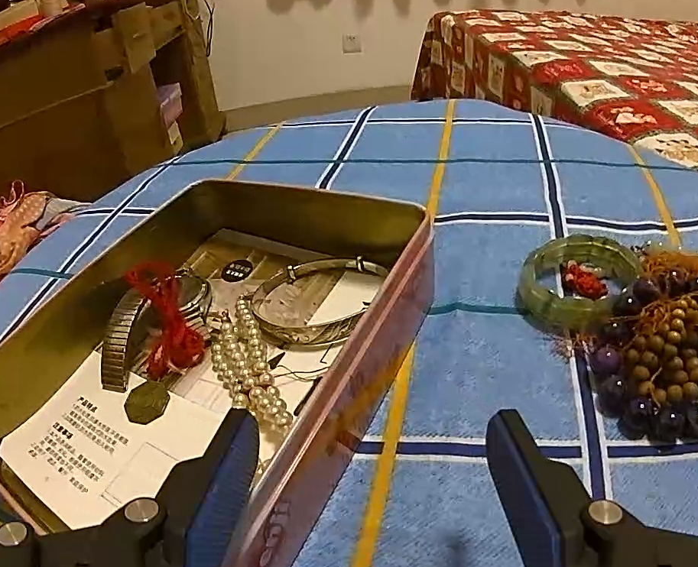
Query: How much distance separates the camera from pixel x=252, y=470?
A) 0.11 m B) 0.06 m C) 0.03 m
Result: A) 0.11 m
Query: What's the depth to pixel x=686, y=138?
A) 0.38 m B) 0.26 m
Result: A) 0.38 m
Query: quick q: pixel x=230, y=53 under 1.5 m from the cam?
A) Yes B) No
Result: B) No
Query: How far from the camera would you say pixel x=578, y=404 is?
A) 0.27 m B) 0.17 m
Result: B) 0.17 m
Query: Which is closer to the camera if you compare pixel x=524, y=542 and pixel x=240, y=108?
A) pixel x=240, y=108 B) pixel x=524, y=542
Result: B) pixel x=524, y=542
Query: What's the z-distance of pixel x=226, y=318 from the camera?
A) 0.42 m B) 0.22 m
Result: B) 0.22 m
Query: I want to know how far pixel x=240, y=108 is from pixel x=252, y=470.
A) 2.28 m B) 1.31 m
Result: A) 2.28 m
